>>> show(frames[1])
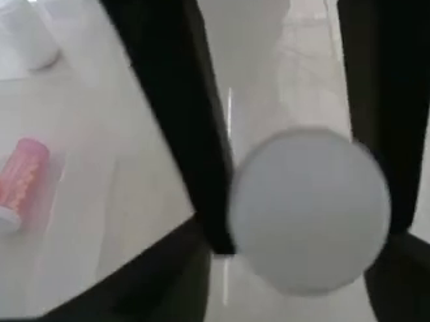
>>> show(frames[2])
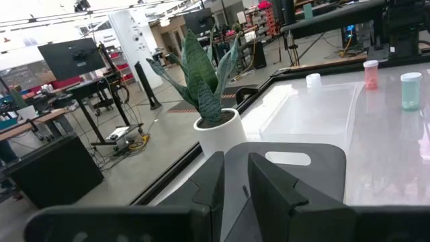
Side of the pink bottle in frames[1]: left.
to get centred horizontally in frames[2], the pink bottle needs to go left.
